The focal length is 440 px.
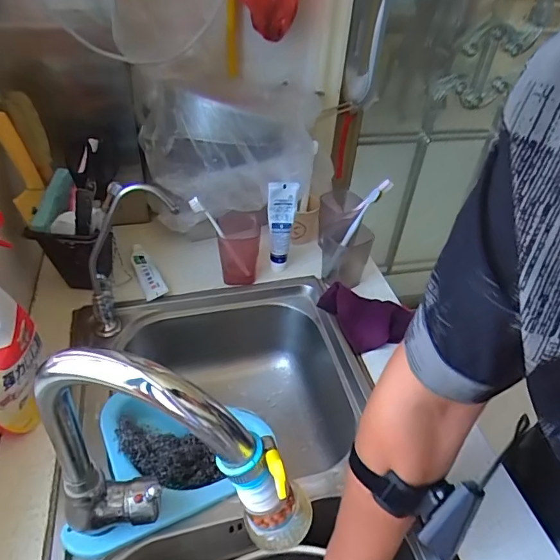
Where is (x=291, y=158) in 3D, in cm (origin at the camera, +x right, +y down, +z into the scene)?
(2.0, -21.8, 79.9)

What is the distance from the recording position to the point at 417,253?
1697 millimetres

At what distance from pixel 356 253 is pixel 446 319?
442mm

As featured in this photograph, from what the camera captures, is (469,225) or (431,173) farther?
(431,173)

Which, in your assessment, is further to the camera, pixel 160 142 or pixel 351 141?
pixel 351 141

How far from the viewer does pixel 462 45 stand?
1.167 metres

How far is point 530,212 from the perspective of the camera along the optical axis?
255 millimetres

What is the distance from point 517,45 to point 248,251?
3.375ft

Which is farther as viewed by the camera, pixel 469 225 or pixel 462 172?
pixel 462 172

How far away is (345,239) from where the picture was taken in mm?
759

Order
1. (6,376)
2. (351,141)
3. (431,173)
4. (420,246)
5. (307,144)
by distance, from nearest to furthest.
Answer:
(6,376) < (307,144) < (351,141) < (431,173) < (420,246)

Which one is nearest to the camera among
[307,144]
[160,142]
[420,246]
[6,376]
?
[6,376]

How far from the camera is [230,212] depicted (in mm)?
836

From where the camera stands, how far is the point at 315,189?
0.885 m

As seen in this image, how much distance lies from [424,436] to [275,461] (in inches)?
7.69

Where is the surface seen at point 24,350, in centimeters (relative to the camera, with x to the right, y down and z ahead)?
(-28.7, 8.0, 49.8)

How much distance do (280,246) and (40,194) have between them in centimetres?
38.7

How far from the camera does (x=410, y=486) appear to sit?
403 mm

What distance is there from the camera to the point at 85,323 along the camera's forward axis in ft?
2.298

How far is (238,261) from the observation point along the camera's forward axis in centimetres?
76.4

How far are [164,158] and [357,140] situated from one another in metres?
0.710

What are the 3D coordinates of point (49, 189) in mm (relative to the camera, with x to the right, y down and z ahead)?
(-358, -141, 690)

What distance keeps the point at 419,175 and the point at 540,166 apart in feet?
4.216
